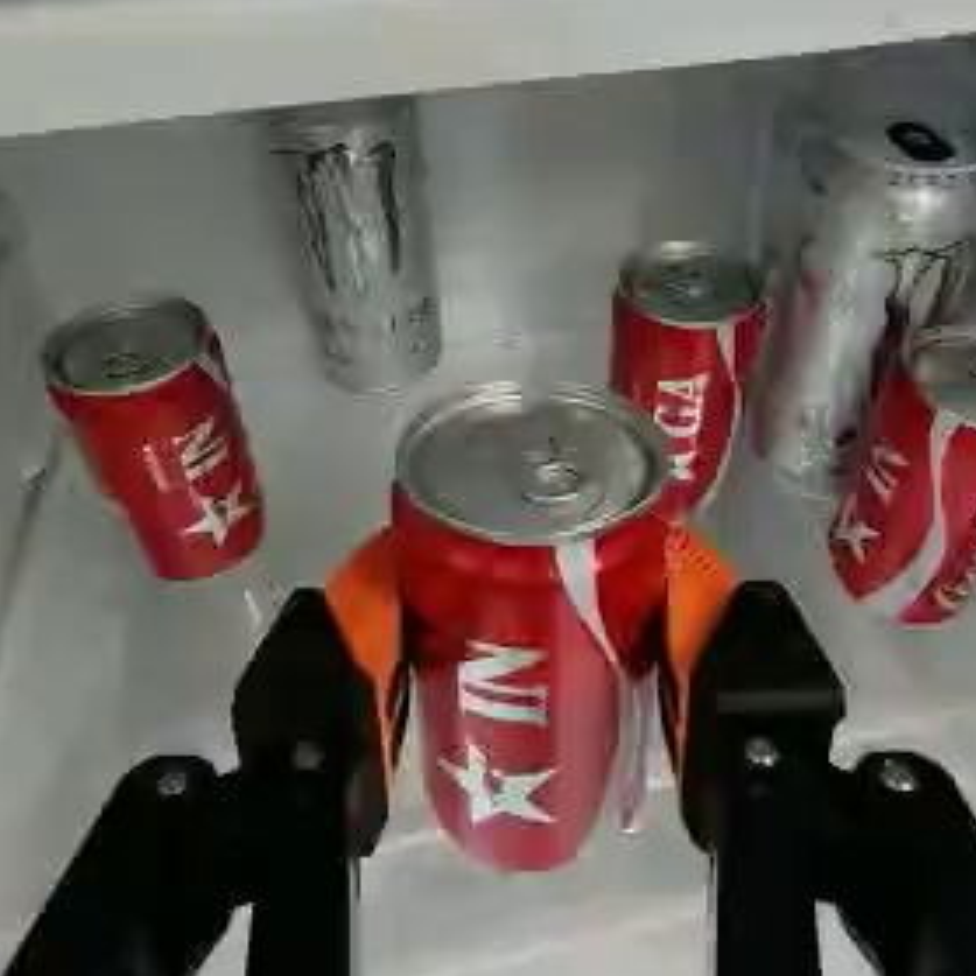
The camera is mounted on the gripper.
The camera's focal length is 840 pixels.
In this photo, with respect to the red can seen at (131,372), does the silver can seen at (348,162) appear left or right? Right
Against the silver can seen at (348,162), is the red can seen at (131,372) down or up in the picture? Down
